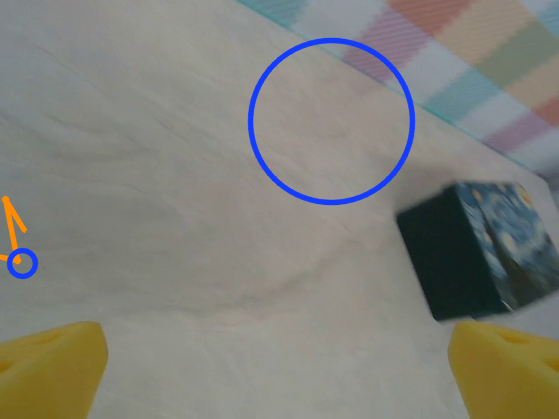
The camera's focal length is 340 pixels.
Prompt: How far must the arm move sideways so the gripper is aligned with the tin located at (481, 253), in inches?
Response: right by 7.3

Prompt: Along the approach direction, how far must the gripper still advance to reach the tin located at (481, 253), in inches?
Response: 7.4

